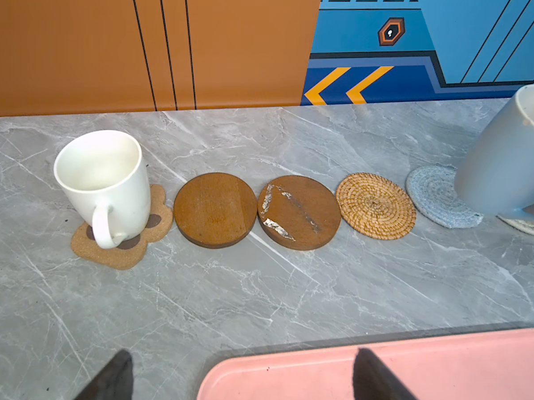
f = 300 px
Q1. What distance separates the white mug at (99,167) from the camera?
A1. ~33.3 cm

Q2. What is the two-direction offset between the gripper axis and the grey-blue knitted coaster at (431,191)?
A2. 27.2 cm right / 9.8 cm down

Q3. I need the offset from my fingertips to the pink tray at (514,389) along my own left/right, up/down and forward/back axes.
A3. 25.8 cm right / 19.2 cm down / 11.2 cm forward

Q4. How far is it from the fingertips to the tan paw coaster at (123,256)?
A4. ~29.0 cm

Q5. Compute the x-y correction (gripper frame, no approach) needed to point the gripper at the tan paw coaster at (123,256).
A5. 13.7 cm left / 12.6 cm down

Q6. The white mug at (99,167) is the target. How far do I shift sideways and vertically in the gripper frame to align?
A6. 15.7 cm left / 3.4 cm down

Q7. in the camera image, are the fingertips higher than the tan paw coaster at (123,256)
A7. Nope

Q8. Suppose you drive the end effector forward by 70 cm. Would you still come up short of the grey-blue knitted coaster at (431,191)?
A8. Nope

